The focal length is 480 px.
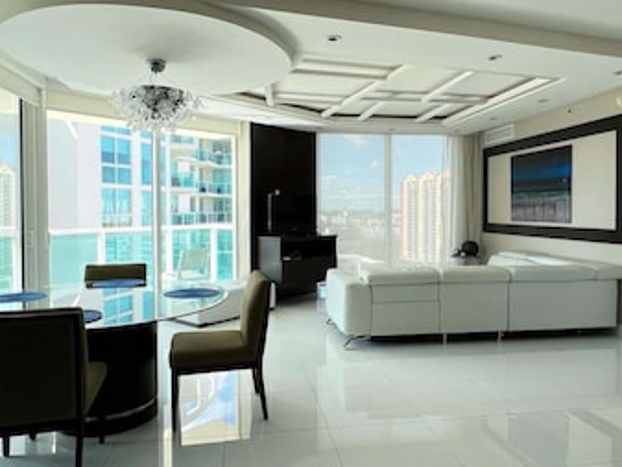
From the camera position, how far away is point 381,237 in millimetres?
7918

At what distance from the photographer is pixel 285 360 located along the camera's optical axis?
14.0 ft

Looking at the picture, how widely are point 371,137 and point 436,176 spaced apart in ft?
4.20

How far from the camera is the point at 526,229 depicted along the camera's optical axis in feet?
21.9

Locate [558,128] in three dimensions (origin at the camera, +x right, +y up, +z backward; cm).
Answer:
(314, 134, -599)

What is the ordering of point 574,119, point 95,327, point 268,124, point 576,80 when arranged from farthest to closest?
point 268,124 > point 574,119 > point 576,80 > point 95,327

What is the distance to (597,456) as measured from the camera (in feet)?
8.46

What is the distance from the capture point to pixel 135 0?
2.67m

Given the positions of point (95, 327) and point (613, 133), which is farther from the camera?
point (613, 133)

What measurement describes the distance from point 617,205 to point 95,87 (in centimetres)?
551

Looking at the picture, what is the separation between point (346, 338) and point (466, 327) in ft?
3.97

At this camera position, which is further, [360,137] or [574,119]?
[360,137]

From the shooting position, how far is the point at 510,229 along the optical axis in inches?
277

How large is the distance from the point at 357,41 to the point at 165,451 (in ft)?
9.84

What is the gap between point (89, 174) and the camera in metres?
5.80

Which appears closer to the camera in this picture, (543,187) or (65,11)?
(65,11)

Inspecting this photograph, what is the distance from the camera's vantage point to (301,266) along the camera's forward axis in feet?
22.5

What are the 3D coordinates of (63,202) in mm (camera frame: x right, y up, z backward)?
(-2772, 358, -5359)

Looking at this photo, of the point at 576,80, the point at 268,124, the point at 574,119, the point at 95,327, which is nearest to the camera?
the point at 95,327

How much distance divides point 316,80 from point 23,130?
302 cm

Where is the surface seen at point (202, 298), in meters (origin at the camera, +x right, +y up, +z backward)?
(-0.71, -0.42, -3.12)

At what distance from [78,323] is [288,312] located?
4321mm

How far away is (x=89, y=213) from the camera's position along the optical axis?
573cm
